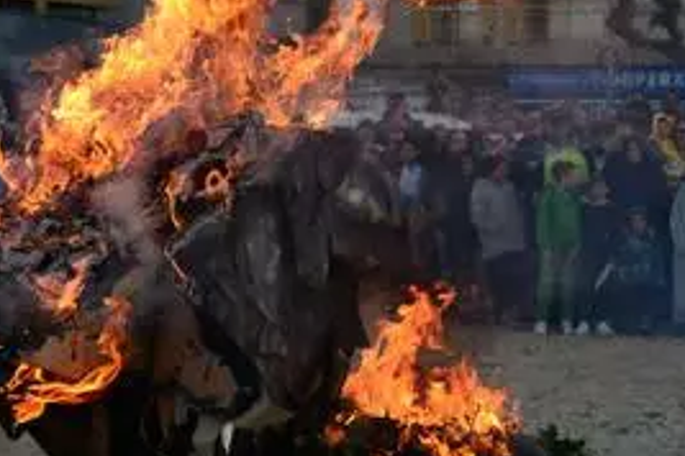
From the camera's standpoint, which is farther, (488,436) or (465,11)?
(465,11)

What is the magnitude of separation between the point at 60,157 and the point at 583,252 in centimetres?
1238

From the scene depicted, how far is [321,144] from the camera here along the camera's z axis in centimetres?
565

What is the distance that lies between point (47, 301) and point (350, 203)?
942 mm

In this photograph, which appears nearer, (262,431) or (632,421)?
(262,431)

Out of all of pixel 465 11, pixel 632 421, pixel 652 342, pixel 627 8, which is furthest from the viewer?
pixel 465 11

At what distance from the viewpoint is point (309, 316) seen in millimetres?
5678

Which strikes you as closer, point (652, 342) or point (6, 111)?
point (6, 111)

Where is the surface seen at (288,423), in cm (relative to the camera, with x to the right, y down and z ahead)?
(-17, 61, 574)

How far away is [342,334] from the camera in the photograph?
5.77m

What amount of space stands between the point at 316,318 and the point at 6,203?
1084mm

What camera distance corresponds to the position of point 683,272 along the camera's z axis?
17927mm

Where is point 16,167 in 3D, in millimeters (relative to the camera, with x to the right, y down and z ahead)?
(-1057, -195, 6059)

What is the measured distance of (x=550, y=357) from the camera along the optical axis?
15.9m

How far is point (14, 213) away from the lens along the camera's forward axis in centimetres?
587

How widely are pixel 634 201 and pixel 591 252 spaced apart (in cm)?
65

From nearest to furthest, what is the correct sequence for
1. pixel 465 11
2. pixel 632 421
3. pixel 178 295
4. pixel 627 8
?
pixel 178 295, pixel 632 421, pixel 627 8, pixel 465 11

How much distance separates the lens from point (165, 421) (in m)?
5.78

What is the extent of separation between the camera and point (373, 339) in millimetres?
5808

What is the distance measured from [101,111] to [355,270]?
3.31 feet

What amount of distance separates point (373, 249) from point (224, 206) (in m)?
0.47

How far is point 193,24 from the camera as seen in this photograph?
6153mm

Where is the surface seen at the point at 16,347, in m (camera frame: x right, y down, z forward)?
(-0.95, 0.35, 5.43)
